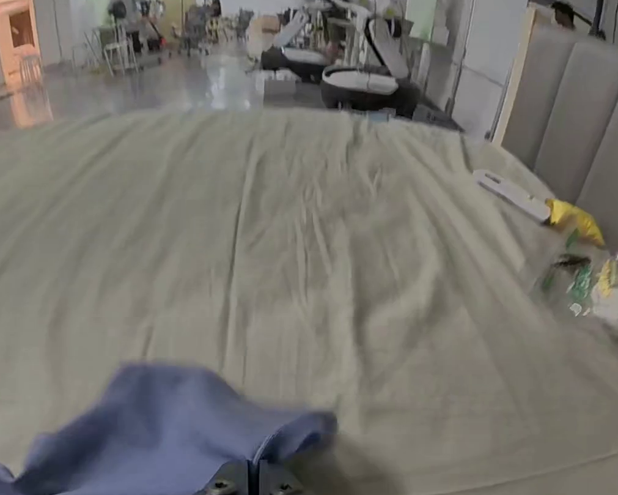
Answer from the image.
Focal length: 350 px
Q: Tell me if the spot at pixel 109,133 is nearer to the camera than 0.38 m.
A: No
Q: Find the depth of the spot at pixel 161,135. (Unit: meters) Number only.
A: 0.59
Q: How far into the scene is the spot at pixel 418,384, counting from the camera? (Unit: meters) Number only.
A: 0.24
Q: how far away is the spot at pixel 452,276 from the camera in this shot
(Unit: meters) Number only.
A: 0.35
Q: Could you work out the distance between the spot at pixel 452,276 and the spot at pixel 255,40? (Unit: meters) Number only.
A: 6.16
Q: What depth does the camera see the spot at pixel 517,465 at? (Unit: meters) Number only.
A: 0.20
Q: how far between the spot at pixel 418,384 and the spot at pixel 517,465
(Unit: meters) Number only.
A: 0.10
